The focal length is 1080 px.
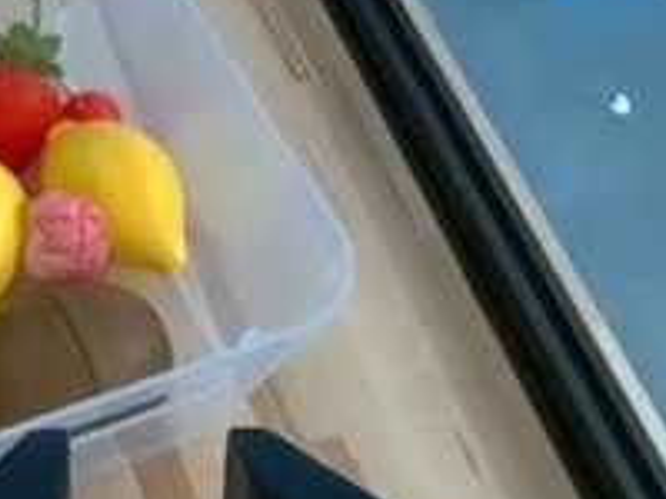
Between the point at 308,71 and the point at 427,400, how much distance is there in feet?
0.468

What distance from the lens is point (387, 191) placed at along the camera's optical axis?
0.417m

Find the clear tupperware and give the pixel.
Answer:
(281, 254)

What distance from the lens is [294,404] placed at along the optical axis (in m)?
0.355

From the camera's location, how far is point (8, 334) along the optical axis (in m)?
0.294

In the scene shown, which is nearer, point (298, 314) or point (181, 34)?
point (298, 314)

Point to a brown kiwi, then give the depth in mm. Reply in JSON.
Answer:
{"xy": [58, 347], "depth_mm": 292}

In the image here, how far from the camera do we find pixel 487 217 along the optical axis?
1.328ft

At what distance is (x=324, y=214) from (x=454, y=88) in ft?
0.440

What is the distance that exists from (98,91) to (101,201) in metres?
0.078

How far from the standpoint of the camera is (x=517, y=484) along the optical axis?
36.8 centimetres

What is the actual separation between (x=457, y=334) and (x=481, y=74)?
1.410 meters

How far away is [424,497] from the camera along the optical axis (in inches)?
13.87

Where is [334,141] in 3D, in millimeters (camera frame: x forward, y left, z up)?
(423, 1, 41)

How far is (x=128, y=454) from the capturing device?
0.313 metres

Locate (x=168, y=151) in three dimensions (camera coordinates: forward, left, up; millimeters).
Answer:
(385, 59, 35)

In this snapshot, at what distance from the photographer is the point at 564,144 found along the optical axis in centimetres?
173.2

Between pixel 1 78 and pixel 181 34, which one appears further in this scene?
pixel 181 34
